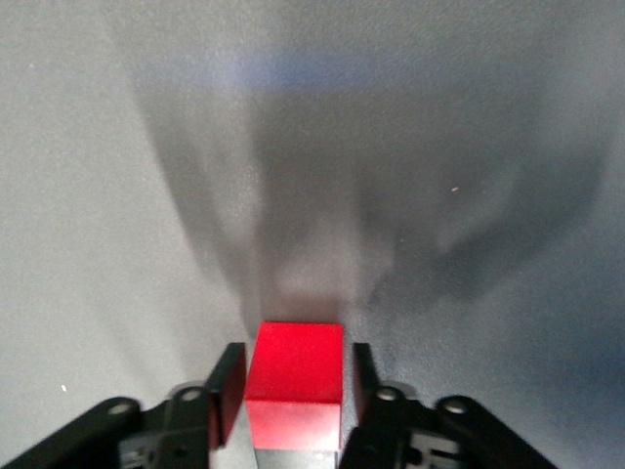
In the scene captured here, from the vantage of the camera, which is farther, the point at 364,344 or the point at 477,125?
the point at 364,344

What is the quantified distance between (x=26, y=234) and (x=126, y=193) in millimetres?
47

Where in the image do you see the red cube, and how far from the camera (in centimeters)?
[294, 376], 13.4 centimeters

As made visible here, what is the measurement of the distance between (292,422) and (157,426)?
1.80 inches

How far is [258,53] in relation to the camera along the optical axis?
0.339 ft

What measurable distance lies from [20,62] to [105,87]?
24 millimetres

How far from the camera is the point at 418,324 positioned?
0.152 metres

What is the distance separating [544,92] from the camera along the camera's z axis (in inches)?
4.09

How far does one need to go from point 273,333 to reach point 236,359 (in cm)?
1.7

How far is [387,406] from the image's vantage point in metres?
0.110

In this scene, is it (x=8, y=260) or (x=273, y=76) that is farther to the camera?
(x=8, y=260)

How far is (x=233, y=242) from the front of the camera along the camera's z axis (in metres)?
0.137

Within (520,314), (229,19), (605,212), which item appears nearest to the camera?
(229,19)

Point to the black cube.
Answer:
(293, 460)

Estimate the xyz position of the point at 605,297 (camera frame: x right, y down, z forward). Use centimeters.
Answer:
(10.8, 2.3, 13.9)

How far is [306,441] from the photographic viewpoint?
0.137 meters

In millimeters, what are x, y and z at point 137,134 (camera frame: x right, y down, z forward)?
(-56, -32, 118)

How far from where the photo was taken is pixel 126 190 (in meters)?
0.129

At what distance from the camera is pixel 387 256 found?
13.6 centimetres
